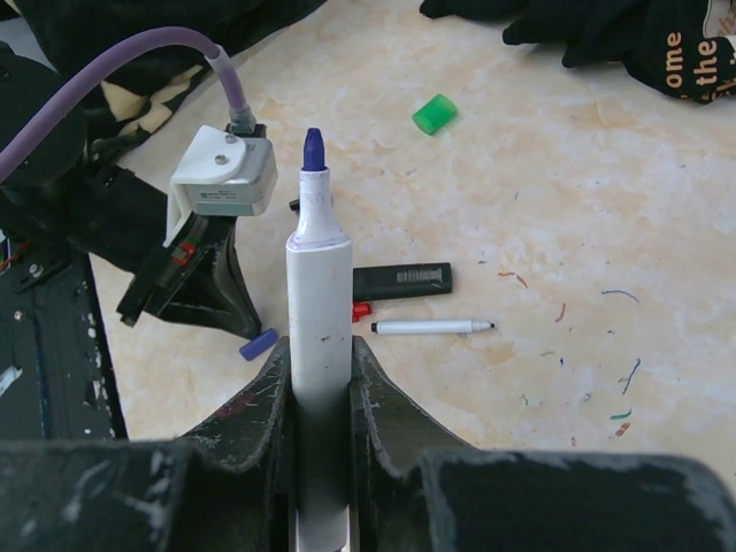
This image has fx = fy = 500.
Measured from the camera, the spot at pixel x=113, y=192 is 0.29 m away.
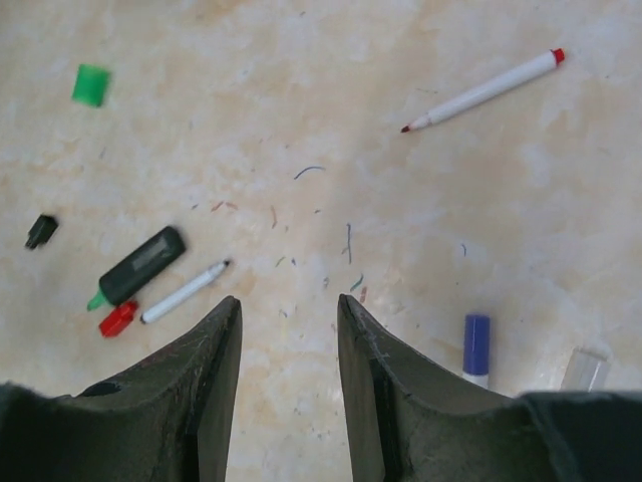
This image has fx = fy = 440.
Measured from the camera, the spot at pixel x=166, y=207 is 0.32 m away.
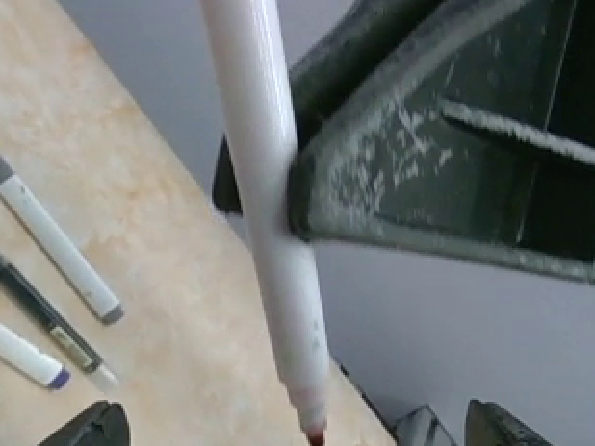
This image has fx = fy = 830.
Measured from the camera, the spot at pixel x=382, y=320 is 0.68 m away.
